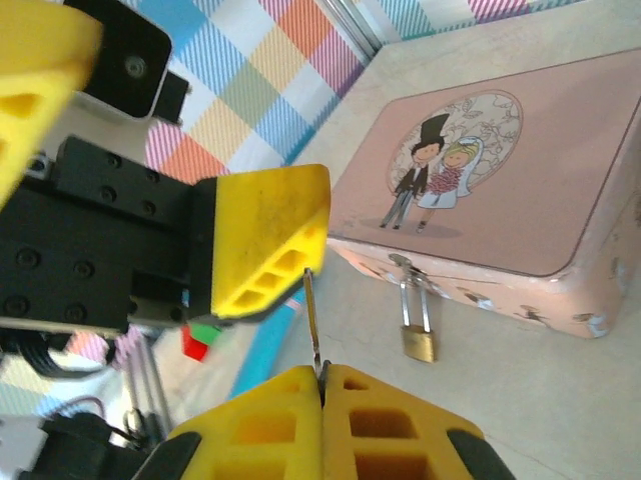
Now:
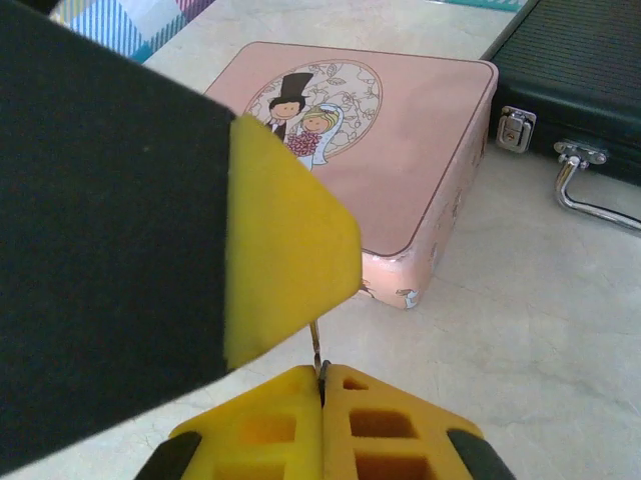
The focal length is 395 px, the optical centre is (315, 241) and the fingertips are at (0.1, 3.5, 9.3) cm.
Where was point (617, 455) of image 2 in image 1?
out of view
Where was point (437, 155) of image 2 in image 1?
[594, 161]
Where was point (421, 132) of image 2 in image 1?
[571, 141]
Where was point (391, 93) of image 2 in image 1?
[531, 110]
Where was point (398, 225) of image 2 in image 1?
[555, 242]
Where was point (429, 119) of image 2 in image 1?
[579, 125]
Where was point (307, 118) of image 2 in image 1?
[448, 155]
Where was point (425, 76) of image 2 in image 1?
[569, 83]
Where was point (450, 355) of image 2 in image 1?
out of view
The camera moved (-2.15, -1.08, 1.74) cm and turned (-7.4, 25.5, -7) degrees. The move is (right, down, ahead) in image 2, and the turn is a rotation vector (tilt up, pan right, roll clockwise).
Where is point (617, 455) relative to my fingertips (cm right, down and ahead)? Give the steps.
Same point in image 1: out of view, so can't triangulate
Depth by eye ~ 22.2 cm
Right of the camera ~ 17.1 cm
Down from the camera ~ 12.2 cm
Offset = (right, down, depth) - fingertips = (17.1, 12.2, 22.2) - (0.1, 3.5, 9.3) = (17.0, 8.7, 12.9) cm
Between the fingers? no
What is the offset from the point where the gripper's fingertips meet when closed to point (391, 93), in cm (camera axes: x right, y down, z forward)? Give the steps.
Same point in image 1: (531, 110)
Lens distortion: small, but there's too little parallax to triangulate reliably
Depth by eye ~ 29.5 cm
Right of the camera = (x - centre x) * depth / focal length = (391 - 315) * 29.5 / 395 = 5.7 cm
Down from the camera = (y - centre y) * depth / focal length = (93 - 241) * 29.5 / 395 = -11.1 cm
Offset = (right, down, depth) - fingertips = (5.7, -11.1, 29.5) - (0.1, 3.5, 9.3) = (5.6, -14.6, 20.2) cm
Between the fingers? no
